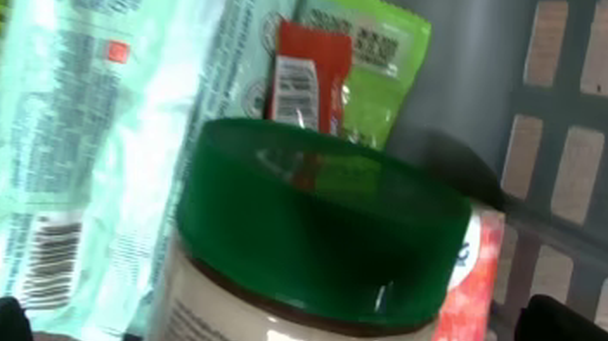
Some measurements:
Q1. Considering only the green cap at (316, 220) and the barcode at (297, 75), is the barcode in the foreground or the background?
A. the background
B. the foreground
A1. A. the background

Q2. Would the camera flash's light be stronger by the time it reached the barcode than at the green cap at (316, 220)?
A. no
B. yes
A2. A. no

